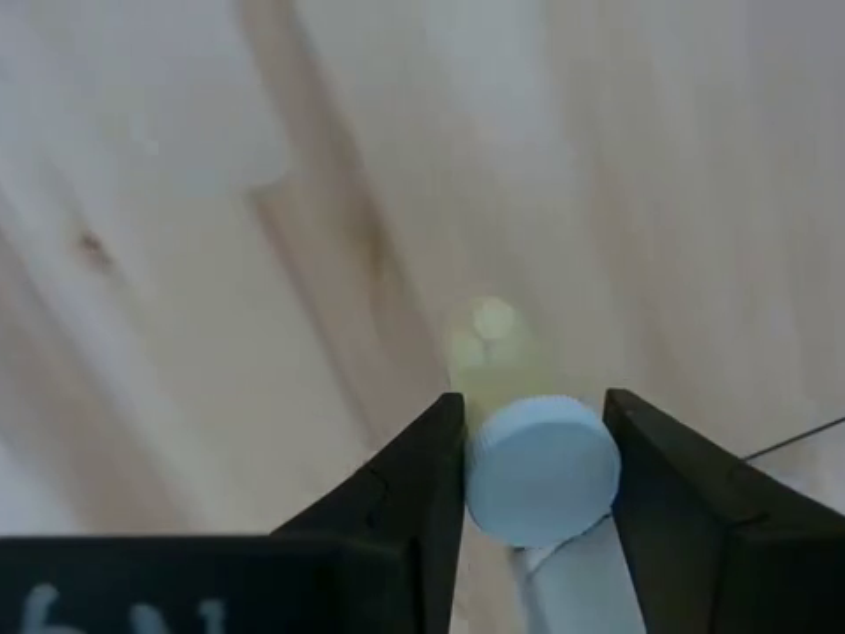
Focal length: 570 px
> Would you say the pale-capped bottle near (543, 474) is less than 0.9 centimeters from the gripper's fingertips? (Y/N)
N
